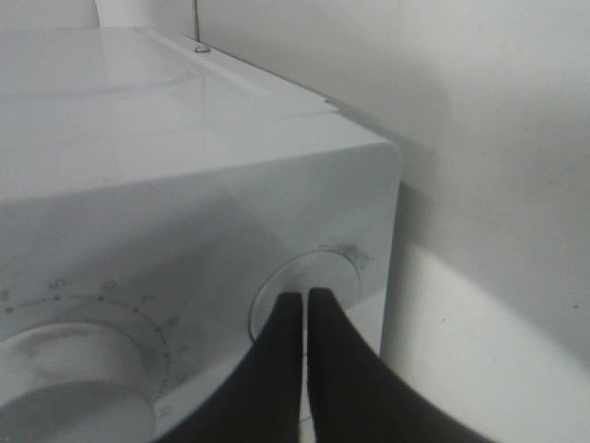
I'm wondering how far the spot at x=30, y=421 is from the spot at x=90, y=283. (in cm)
2.6cm or so.
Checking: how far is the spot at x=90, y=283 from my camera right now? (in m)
I'd estimate 0.096m.
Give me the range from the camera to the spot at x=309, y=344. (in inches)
Depth: 3.6in.
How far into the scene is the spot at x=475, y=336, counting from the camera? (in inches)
Somewhere near 5.3in.
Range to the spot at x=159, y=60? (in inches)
Depth: 8.7in.
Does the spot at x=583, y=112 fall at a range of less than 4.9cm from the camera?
Nope
